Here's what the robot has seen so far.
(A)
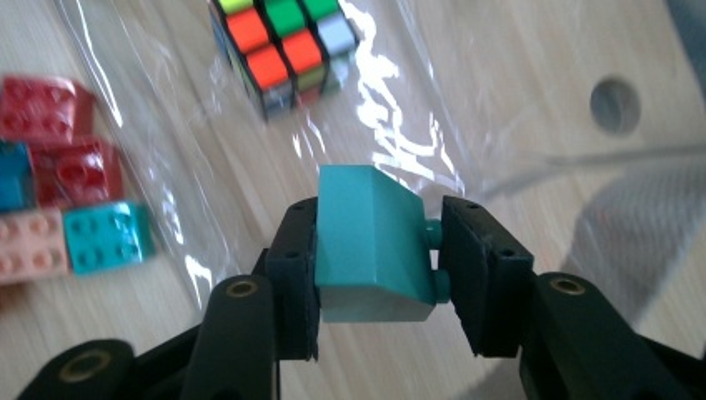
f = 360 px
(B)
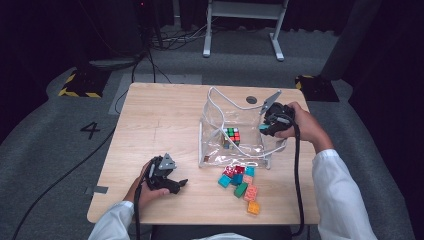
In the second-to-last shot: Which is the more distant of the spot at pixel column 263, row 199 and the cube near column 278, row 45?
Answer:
The spot at pixel column 263, row 199.
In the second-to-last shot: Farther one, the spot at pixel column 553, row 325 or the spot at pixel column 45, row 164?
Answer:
The spot at pixel column 45, row 164.
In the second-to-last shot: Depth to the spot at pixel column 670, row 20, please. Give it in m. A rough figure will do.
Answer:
Roughly 0.29 m.
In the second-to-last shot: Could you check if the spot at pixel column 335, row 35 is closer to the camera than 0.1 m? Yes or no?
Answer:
No.
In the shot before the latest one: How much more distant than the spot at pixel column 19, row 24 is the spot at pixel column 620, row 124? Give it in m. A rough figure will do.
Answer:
Roughly 0.09 m.
